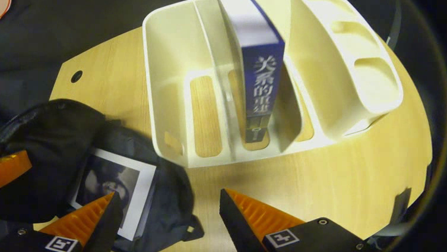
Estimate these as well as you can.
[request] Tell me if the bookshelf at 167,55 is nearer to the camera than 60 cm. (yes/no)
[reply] Yes
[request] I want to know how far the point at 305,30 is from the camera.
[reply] 26.6 cm
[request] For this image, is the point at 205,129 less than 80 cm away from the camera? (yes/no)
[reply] Yes
